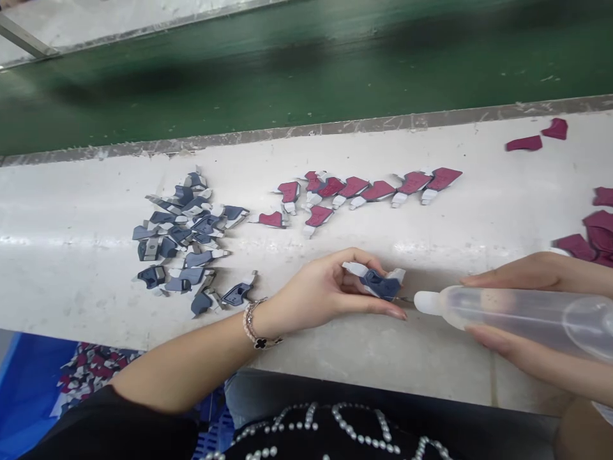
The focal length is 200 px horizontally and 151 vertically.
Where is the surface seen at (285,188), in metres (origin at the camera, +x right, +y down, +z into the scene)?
(-0.029, -0.075, 0.264)

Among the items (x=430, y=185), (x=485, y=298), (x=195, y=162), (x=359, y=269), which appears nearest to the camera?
(x=485, y=298)

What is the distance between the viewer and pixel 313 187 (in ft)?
0.85

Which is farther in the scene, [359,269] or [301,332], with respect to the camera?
[301,332]

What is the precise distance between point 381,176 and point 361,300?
197 millimetres

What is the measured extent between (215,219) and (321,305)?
0.626 ft

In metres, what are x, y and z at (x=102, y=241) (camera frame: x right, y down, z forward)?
(-0.350, 0.025, 0.336)

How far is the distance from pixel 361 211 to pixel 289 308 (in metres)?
0.17

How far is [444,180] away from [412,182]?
36mm

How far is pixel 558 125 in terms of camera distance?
229 mm

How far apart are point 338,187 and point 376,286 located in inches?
6.10

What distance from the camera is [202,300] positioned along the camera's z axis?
25.6 centimetres

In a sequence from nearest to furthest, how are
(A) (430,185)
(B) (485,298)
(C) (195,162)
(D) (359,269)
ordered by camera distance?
(B) (485,298) → (D) (359,269) → (A) (430,185) → (C) (195,162)

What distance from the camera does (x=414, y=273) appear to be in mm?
233

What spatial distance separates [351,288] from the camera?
0.22 metres

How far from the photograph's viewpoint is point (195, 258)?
27.0 centimetres

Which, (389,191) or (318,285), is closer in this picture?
(318,285)

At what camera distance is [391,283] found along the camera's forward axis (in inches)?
7.54

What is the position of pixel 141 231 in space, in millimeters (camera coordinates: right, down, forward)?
(-250, 1, 298)

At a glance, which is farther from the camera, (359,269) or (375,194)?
(375,194)

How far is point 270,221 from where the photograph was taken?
260 millimetres

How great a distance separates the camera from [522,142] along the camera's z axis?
23.4 cm

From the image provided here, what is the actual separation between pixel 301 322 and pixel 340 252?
0.296 ft
